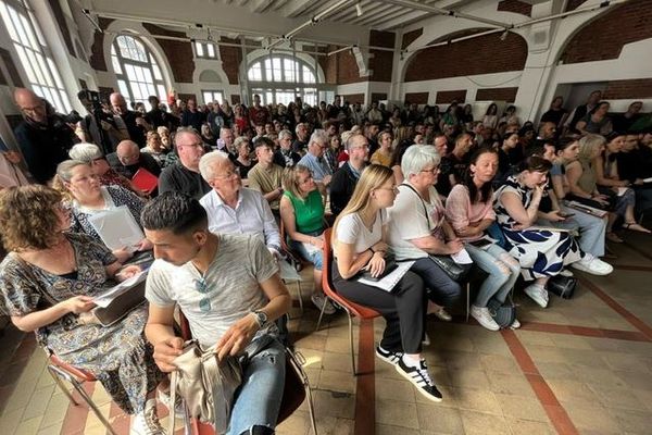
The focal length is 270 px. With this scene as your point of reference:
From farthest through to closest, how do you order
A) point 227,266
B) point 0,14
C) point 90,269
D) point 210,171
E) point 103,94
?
point 103,94, point 0,14, point 210,171, point 90,269, point 227,266

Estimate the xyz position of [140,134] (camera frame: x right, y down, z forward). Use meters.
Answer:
(-3.13, -1.41, 4.64)

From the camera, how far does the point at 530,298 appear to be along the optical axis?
251cm

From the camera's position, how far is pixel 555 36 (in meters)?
6.29

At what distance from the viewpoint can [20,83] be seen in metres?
3.50

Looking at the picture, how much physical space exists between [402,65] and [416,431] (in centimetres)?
1152

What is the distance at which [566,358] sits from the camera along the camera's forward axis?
6.23 ft

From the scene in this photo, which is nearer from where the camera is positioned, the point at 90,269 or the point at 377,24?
the point at 90,269

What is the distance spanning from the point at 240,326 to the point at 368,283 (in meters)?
0.84

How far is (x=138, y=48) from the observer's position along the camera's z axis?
10.9 meters

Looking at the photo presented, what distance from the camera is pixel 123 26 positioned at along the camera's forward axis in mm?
8898

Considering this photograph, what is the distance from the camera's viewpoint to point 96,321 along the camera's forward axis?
126 cm

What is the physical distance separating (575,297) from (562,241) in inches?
27.8

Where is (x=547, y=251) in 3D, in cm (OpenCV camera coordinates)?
(181, 28, 224)

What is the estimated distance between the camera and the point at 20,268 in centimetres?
113

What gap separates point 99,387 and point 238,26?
778 centimetres

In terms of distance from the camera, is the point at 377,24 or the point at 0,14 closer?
the point at 0,14

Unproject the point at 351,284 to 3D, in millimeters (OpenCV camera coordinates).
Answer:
(154, 404, 1657)

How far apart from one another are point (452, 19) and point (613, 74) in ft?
13.8

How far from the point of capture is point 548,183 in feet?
7.90

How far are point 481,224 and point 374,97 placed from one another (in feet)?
32.9

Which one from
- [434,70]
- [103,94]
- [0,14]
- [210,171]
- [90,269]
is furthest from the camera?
[434,70]

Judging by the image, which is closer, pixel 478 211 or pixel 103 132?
pixel 478 211
